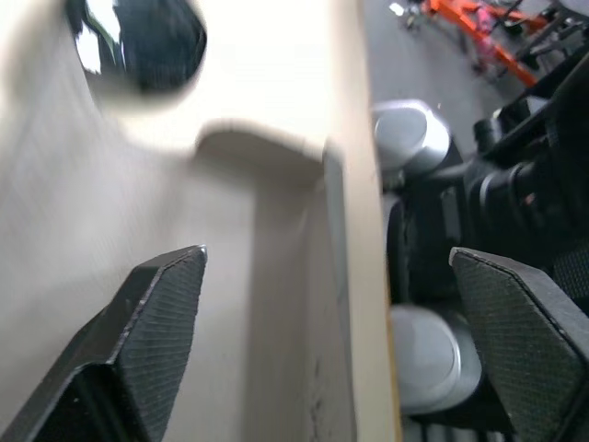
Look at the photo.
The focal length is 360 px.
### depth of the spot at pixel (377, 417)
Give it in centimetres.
Roughly 14.2 cm.

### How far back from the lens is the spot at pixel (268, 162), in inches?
About 6.5 in from the camera.

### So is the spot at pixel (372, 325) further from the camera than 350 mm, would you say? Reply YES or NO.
NO

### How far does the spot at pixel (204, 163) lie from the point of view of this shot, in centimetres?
Estimated at 14.6 cm.

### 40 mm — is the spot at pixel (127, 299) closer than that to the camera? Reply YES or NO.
NO

